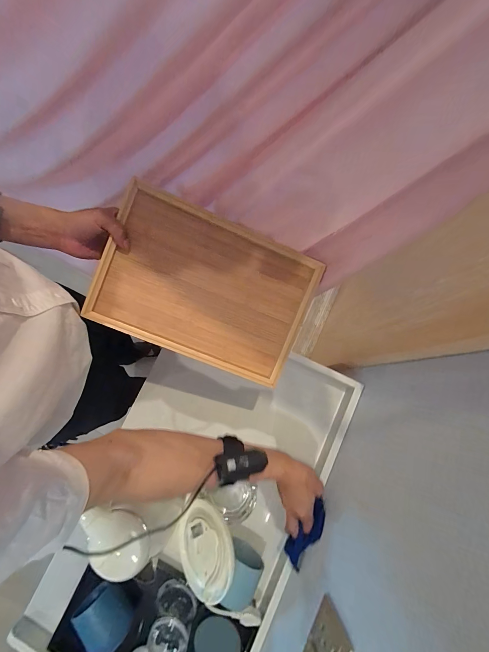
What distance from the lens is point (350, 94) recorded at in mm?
249

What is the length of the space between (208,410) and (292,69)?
572 mm

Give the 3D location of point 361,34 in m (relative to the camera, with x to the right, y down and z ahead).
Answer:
(0.078, -0.204, 0.213)

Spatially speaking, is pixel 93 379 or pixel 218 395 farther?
pixel 218 395

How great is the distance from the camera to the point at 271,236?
46.6cm

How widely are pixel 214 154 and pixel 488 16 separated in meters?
0.261

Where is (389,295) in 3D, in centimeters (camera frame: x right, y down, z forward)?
(28.1, -6.1, 61.5)

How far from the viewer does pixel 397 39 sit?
8.27 inches

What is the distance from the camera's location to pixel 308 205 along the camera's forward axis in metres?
0.371

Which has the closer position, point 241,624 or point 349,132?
point 349,132

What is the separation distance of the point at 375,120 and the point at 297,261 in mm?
243

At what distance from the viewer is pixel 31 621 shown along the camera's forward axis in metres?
0.526

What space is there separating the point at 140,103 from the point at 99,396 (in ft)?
1.695

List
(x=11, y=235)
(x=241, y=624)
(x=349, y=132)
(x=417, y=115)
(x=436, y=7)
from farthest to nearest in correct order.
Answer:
(x=241, y=624), (x=11, y=235), (x=349, y=132), (x=417, y=115), (x=436, y=7)

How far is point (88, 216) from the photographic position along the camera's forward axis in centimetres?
38.5

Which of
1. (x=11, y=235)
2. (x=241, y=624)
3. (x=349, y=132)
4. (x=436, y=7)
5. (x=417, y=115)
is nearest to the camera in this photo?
(x=436, y=7)

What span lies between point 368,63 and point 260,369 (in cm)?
38.5

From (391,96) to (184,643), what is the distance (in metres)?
0.769

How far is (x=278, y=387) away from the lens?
0.640m

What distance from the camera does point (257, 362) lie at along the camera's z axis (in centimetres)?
49.5

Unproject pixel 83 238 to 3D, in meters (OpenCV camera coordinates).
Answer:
(-0.241, -0.129, 0.396)

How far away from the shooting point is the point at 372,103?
0.248 meters

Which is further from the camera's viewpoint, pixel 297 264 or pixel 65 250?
pixel 297 264
